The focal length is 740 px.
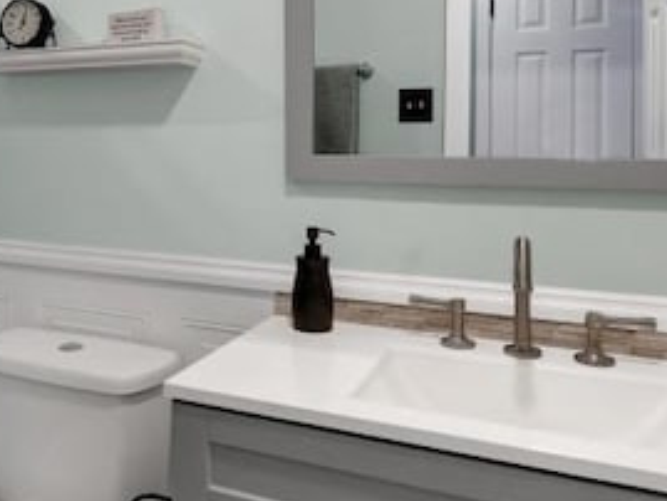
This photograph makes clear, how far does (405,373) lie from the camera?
4.67 feet

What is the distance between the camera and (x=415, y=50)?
1529 millimetres

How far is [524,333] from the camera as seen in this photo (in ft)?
4.76

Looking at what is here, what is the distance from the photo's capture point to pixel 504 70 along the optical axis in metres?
1.49

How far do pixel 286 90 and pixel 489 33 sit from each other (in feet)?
1.33

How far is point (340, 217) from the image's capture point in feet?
5.28

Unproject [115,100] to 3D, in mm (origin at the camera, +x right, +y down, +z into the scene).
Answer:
(-530, -366, 1722)

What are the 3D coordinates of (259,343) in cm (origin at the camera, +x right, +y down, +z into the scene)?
(-15, 18, 143)

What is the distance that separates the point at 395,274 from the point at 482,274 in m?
0.16

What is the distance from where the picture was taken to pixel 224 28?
161 centimetres

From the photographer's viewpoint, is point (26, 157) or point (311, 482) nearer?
point (311, 482)

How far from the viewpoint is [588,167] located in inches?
57.6

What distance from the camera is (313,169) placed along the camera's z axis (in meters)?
1.59

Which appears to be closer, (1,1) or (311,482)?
(311,482)

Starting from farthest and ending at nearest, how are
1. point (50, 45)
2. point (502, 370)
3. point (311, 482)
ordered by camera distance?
1. point (50, 45)
2. point (502, 370)
3. point (311, 482)

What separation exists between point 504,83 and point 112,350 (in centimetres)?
98

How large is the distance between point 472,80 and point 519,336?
1.59 ft

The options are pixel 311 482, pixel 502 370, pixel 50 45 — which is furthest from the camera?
pixel 50 45

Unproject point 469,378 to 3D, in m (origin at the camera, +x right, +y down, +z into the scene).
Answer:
(0.22, 0.22, 1.41)

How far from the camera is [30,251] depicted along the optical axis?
1.83 meters

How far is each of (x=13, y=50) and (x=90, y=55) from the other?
0.26 meters

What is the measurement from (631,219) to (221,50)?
863mm

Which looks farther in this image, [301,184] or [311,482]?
[301,184]
